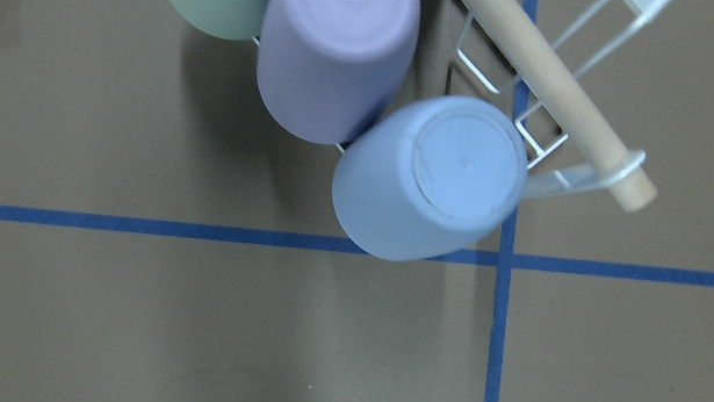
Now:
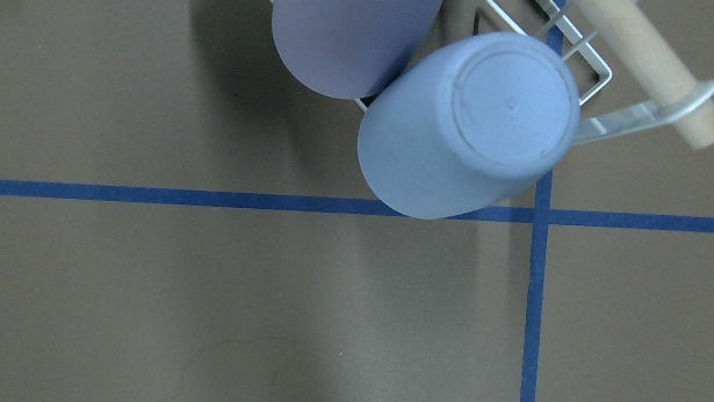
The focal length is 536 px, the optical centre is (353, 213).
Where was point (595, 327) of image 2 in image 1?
[554, 368]
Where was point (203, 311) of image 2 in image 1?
[178, 340]
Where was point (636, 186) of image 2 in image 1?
[595, 235]
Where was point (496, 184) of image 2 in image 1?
[450, 233]
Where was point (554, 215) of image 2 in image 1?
[517, 259]
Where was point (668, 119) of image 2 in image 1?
[603, 182]
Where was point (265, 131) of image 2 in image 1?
[247, 169]
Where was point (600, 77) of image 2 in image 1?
[562, 131]
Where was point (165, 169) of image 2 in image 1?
[149, 200]
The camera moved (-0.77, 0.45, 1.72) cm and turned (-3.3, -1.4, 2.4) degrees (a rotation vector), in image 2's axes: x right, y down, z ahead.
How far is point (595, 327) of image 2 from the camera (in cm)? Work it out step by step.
Same point in image 1: (554, 368)
Lens distortion: small
Without the rotation = (554, 368) rotated by (3.3, 1.4, -2.4) degrees = (572, 328)
Shift in x = 572 − 595 = -23 px
Pixels from centre = 572 − 353 = 219 px
Depth = (focal length × move right − pixels from centre × move ahead) ÷ shift = (536 × (-0.77) − 219 × 1.72) ÷ (-23) = (-412.72 − 376.68) ÷ (-23) = -789.4 ÷ (-23) = 34.3 cm
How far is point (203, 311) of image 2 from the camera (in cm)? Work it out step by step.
Same point in image 1: (178, 340)
Lens distortion: small
Without the rotation = (178, 340) rotated by (3.3, 1.4, -2.4) degrees = (199, 314)
Shift in x = 199 − 203 = -4 px, too small to triangulate
Depth by eye ≈ 34.8 cm
